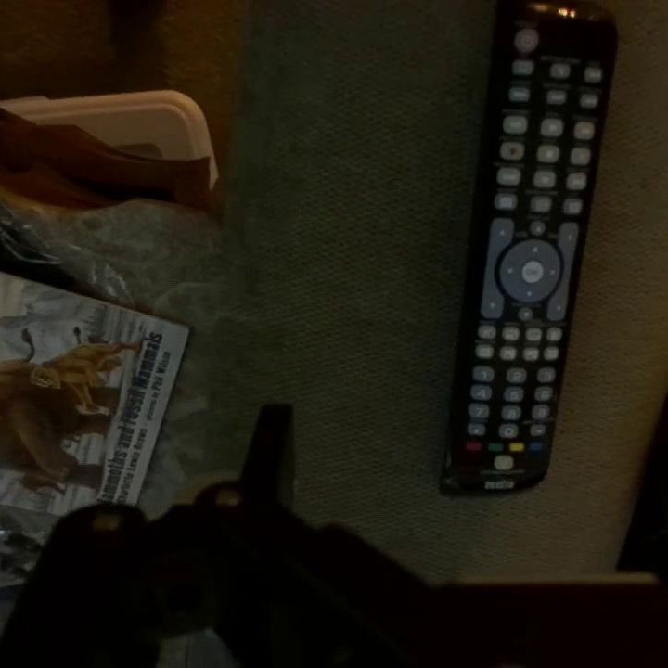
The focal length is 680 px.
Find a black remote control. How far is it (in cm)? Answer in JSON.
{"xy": [552, 35], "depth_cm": 25.8}
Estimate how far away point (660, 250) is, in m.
0.332
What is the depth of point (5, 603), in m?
0.472
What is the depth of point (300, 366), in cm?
33.2
